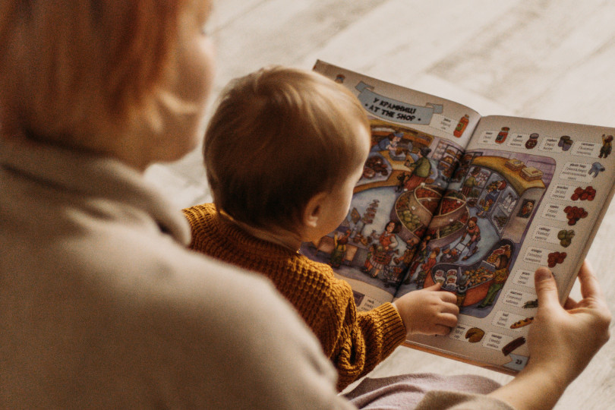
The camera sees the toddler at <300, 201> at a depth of 0.849 m.
